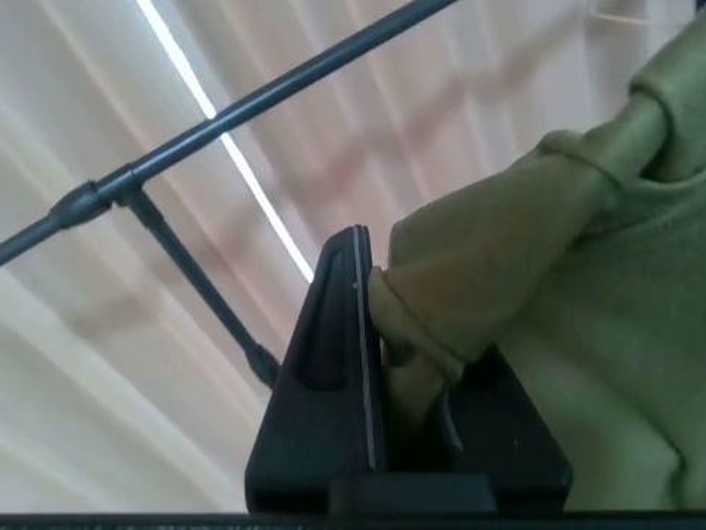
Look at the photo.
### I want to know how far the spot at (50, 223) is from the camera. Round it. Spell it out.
eighteen inches

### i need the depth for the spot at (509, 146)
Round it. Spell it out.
thirty-six inches

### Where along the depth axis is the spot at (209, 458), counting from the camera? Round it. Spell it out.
forty-two inches

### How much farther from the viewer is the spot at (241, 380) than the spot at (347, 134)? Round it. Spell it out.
eight inches

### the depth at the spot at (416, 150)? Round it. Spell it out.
thirty-four inches

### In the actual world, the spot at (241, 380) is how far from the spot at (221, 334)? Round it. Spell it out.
five inches

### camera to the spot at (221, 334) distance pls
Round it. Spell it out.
thirty-five inches

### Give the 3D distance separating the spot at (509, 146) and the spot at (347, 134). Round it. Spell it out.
thirteen inches

